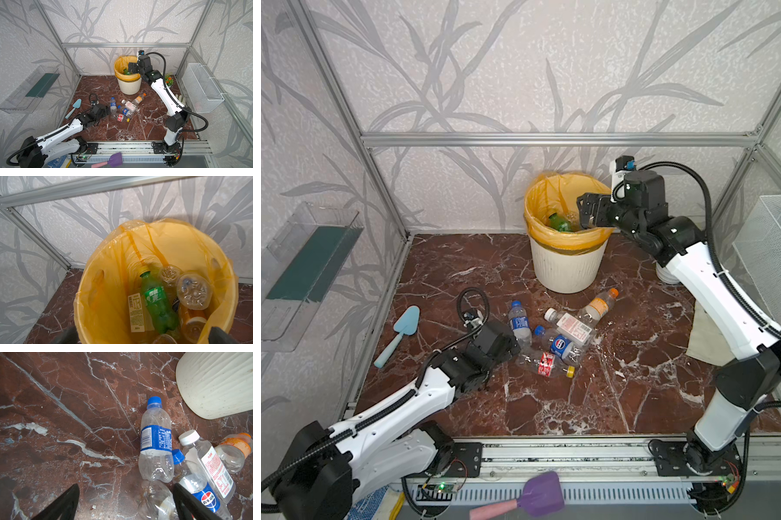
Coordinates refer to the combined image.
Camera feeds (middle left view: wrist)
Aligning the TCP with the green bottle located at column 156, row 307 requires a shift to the right.
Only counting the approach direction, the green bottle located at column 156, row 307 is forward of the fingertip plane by 17.7 centimeters.
